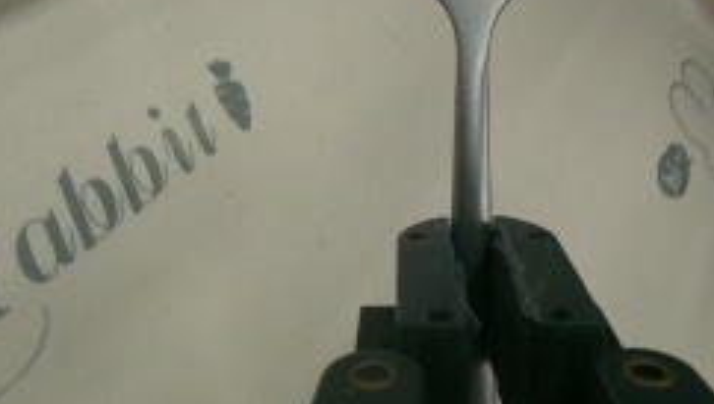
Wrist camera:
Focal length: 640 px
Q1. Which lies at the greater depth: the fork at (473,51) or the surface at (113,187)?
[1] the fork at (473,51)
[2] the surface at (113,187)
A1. 2

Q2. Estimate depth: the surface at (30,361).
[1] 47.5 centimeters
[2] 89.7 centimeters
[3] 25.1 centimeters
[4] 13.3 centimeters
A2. 4

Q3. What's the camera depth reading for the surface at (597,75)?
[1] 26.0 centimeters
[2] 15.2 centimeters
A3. 1

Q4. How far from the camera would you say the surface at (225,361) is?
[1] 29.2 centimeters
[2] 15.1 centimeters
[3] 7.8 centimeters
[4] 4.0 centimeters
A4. 2

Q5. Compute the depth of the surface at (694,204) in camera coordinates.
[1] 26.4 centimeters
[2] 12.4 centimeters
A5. 1

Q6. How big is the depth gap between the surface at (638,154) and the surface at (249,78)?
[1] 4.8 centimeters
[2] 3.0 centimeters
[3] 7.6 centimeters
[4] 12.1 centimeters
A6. 3

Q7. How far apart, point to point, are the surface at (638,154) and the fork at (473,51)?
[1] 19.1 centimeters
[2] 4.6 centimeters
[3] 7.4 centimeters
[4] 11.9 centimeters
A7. 1

